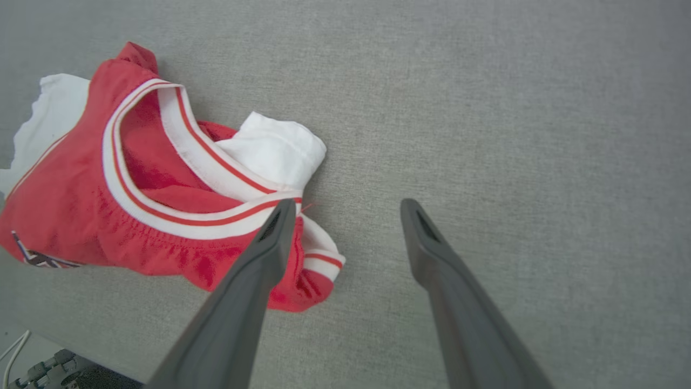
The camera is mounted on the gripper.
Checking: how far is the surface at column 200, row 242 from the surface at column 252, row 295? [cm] Approx. 10.1 cm
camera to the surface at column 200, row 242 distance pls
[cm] Approx. 15.0 cm
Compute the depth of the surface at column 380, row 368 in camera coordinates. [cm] Approx. 15.7 cm
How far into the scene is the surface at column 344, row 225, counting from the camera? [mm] Approx. 179 mm
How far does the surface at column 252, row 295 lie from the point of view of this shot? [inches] Approx. 2.7 in
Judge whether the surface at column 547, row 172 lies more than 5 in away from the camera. Yes
